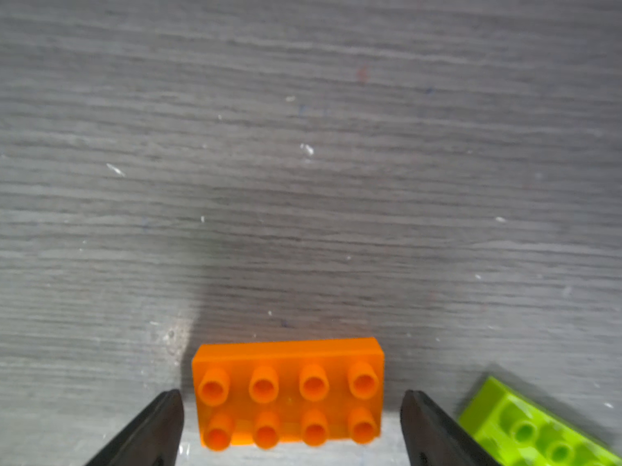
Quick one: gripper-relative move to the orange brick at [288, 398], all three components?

left 0.005 m, up 0.007 m, back 0.003 m

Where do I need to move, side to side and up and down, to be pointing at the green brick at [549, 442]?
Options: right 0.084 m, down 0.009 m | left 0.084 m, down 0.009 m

right 0.084 m, down 0.009 m

